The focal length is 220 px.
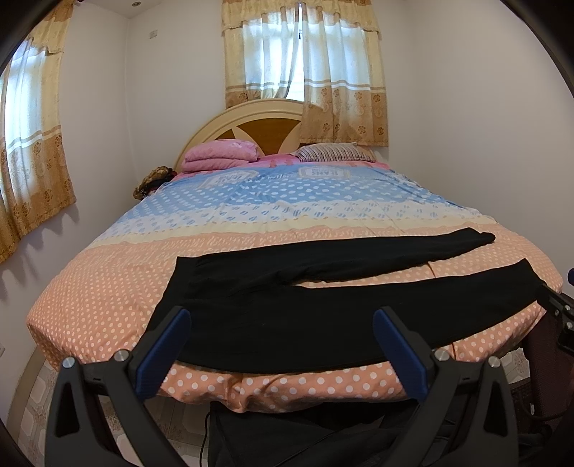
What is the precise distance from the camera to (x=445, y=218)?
0.621 meters

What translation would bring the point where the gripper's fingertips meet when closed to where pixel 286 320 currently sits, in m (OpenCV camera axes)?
(0.010, 0.084, 0.201)

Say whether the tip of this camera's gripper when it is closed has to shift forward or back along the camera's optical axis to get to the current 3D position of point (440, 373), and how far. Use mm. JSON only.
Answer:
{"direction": "back", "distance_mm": 77}

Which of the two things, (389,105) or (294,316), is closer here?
(294,316)

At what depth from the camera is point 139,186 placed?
1.679 meters

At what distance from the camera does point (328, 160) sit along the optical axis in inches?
63.36

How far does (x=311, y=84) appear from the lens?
1.581 meters

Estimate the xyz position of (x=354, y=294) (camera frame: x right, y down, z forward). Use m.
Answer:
(0.129, 0.085, 0.357)

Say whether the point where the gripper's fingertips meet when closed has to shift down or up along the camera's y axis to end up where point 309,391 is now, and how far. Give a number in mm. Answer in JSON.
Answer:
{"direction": "down", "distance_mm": 161}

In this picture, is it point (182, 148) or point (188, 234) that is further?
point (182, 148)

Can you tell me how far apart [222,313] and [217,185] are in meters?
0.927

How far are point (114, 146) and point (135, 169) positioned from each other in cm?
43.9

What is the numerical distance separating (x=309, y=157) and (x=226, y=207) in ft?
3.361

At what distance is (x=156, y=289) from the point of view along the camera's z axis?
1.406ft

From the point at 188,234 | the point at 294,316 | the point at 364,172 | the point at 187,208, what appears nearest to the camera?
the point at 294,316

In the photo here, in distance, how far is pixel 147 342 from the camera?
7.6 cm

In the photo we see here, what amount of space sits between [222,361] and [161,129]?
2.338 meters

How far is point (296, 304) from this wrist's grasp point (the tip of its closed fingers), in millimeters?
237

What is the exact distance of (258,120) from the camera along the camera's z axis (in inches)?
70.15

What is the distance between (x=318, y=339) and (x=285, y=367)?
0.212 feet

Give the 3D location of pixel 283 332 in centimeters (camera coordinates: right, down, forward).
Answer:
(0.5, 13.2, 31.5)

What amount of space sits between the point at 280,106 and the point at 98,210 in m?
1.892

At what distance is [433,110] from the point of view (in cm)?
147.6

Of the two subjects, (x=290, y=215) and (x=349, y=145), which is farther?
(x=349, y=145)

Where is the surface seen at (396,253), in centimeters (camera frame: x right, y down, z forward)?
(26.1, 1.9, 44.3)

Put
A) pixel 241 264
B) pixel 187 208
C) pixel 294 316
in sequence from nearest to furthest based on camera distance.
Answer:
pixel 294 316 → pixel 241 264 → pixel 187 208

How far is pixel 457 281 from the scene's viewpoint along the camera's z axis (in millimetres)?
334
